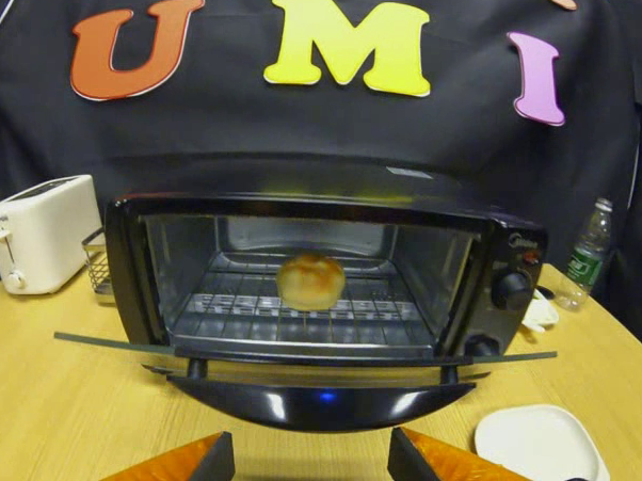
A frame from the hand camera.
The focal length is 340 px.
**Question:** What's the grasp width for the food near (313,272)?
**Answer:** about 5.8 centimeters

